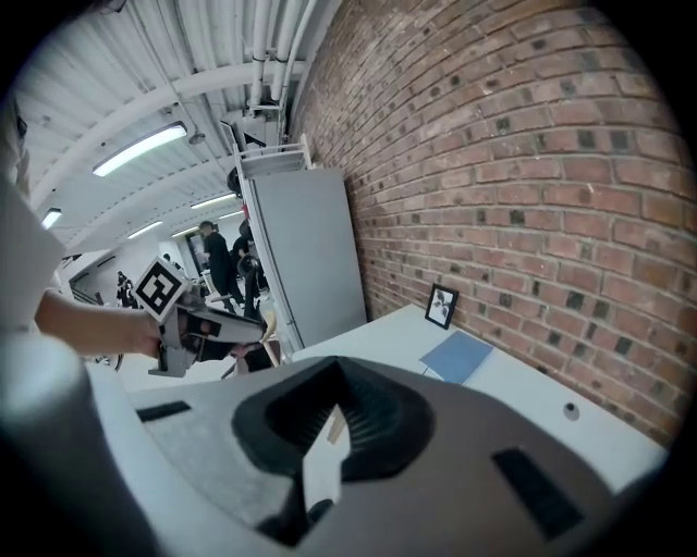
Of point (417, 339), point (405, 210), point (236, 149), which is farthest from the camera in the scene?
point (236, 149)

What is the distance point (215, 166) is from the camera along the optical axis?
225.2cm

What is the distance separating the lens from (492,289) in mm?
392

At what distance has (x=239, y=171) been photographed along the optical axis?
102.7 centimetres

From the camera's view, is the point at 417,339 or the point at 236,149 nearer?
the point at 417,339

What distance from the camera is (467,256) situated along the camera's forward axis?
1.468ft

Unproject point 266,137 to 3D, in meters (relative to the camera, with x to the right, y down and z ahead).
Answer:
(-0.974, -1.853, 1.652)

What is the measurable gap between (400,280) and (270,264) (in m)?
0.68

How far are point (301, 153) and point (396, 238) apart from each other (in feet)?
3.99

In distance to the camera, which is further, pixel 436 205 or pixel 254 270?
pixel 254 270

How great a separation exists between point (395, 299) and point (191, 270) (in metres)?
5.17

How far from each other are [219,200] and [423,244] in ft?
14.99

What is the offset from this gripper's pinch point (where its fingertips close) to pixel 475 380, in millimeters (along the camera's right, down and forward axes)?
(370, 221, 222)

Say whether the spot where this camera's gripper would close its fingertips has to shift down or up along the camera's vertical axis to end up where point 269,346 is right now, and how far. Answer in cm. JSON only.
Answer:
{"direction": "down", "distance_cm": 33.3}

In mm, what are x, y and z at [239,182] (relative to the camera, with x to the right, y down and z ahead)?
(-813, -775, 1083)

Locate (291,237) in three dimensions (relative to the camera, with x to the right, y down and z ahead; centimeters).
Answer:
(-26.0, -21.7, 83.4)

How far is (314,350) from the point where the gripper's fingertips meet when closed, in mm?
550

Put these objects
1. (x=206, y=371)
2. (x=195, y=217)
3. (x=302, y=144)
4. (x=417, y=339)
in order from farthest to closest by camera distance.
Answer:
(x=195, y=217)
(x=206, y=371)
(x=302, y=144)
(x=417, y=339)

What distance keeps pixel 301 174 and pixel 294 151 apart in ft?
2.29

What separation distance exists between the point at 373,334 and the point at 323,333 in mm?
513

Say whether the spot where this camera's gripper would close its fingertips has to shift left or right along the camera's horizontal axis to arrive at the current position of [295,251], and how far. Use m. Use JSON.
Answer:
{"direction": "left", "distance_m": 0.235}

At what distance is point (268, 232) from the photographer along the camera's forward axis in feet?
2.56

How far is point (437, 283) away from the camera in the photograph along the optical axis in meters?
0.60

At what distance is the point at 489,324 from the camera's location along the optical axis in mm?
419

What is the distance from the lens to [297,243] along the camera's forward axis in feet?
2.80

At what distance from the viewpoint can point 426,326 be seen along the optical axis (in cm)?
58.9

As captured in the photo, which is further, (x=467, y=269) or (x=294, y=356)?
(x=294, y=356)
